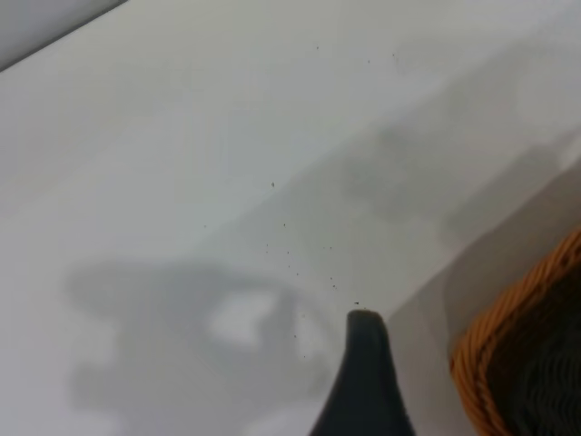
**i need the depth for pixel (91, 124)**
Depth: 14.5 inches.

**Give the pixel coordinates of the brown basket.**
(472, 364)

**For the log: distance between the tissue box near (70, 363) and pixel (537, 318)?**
This image doesn't seem to have a tissue box in it.

